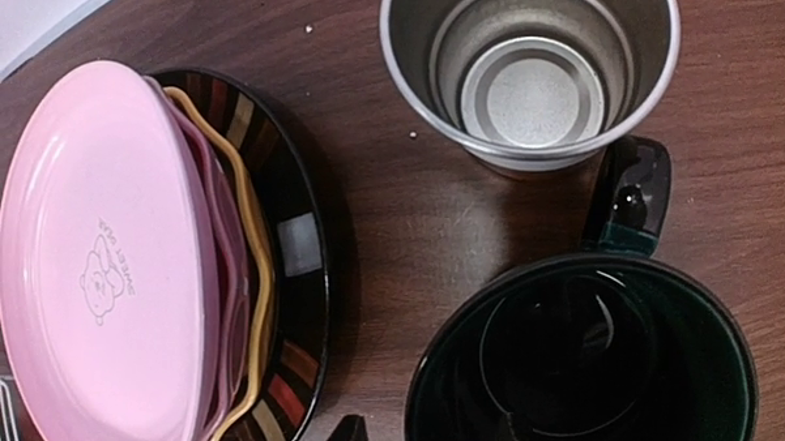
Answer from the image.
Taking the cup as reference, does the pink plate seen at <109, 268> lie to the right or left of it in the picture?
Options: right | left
left

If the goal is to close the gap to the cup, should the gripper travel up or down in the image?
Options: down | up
up

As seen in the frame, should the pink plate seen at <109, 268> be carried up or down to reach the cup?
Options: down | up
up

